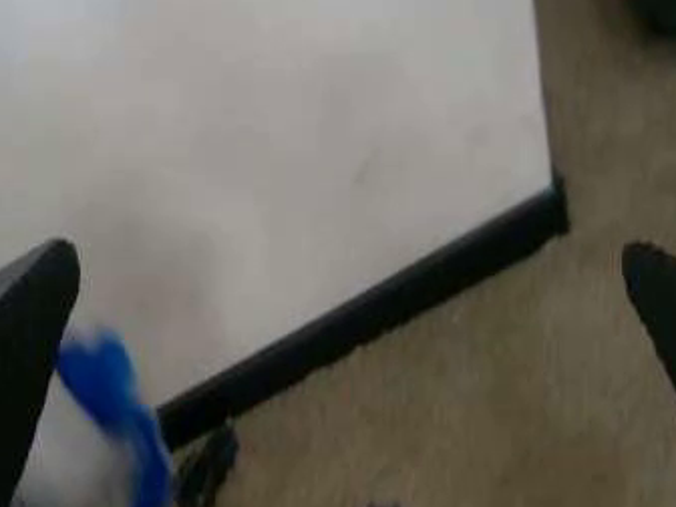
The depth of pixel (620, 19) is eight hundred seventy-seven millimetres.
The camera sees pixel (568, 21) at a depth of nine hundred six millimetres.
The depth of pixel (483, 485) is five hundred ninety-three millimetres.
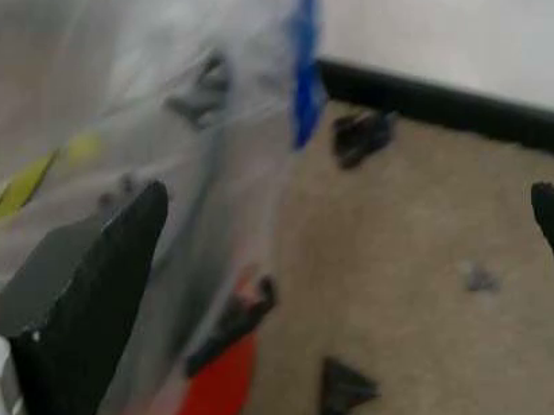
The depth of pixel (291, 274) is five hundred seven millimetres.
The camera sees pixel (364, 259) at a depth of five hundred two millimetres.
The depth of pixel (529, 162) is five hundred twenty-two millimetres.
